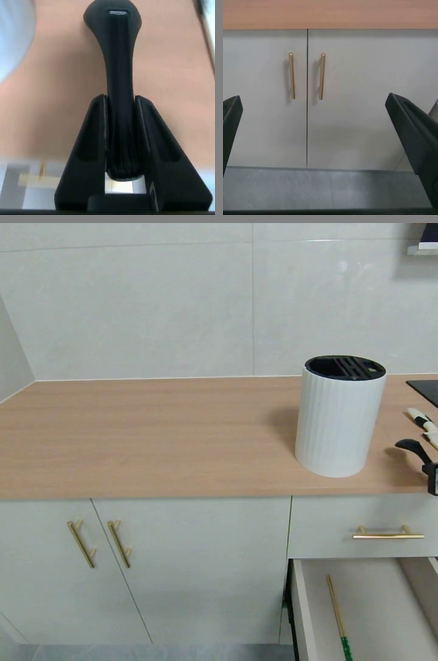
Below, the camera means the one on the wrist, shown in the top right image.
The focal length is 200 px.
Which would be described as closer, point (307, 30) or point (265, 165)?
point (307, 30)

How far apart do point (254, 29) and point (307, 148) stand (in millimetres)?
490

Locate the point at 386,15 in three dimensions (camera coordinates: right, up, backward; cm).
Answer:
(13.7, 22.6, -50.0)

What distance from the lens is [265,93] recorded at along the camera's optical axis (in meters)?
0.56

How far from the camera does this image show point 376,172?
0.99m

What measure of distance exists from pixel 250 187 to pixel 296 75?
0.66 m

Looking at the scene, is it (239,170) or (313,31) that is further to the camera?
(239,170)

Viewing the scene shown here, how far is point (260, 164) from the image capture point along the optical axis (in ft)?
2.69

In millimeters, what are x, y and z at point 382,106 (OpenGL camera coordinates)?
(155, 2, -621)

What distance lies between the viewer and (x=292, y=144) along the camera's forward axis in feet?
2.41

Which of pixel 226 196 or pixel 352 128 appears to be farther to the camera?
pixel 226 196

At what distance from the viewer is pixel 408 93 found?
59.2 cm

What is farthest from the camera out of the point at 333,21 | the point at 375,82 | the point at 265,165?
the point at 265,165

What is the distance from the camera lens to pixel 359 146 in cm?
76.4

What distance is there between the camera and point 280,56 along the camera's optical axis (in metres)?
0.48

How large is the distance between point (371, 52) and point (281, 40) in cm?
22.0

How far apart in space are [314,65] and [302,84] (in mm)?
70

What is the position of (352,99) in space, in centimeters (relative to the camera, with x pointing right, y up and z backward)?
(6.3, 2.4, -59.5)

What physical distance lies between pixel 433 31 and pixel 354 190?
0.73m

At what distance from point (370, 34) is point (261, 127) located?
45.6 centimetres

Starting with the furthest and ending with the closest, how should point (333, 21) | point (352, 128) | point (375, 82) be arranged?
point (352, 128)
point (375, 82)
point (333, 21)

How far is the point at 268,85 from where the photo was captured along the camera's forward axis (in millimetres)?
536

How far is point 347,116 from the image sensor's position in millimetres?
645
